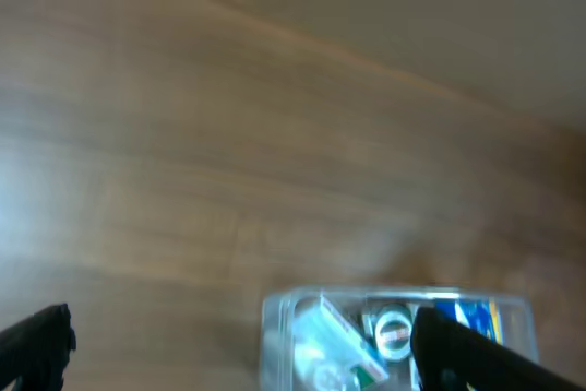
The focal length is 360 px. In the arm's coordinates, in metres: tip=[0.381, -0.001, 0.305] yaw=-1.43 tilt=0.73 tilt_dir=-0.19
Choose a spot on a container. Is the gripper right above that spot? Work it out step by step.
Container: at (302, 365)
Where the gripper would land: (162, 288)
Offset right in the image ≈ 0.168 m
Offset up in the image ≈ -0.087 m
Image right, in the arm's axes = (cos(yaw), sin(yaw)) = (cos(-1.43), sin(-1.43)) = (0.140, -0.990)
Image up, in the arm's axes = (-sin(yaw), cos(yaw)) = (0.990, 0.140)
Move = offset right * image right + offset up * image up = 0.168 * (0.140, -0.990) + (-0.087) * (0.990, 0.140) = (-0.063, -0.178) m
Target = tip + move = (0.381, -0.001) + (-0.063, -0.178) = (0.318, -0.179) m
Distance to move = sqrt((-0.063)^2 + (-0.178)^2) = 0.189 m
Lined up (within 0.02 m)? 0.189 >= 0.02, so no
